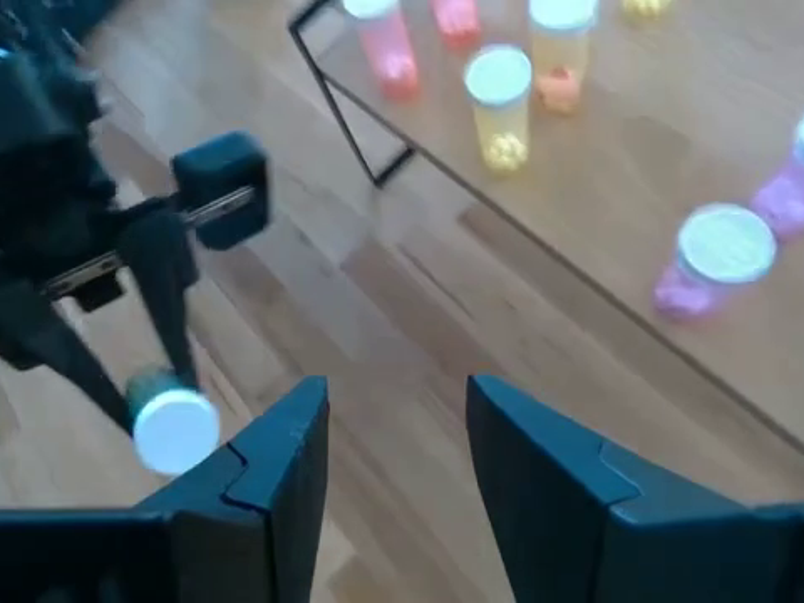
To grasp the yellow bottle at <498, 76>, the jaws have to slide right.
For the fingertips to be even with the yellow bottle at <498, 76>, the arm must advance 143 millimetres.
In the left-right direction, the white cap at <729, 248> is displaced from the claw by 111 millimetres to the right.
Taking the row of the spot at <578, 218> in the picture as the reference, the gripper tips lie below it.
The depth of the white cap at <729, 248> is 175 millimetres.
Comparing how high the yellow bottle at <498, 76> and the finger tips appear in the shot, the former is higher.
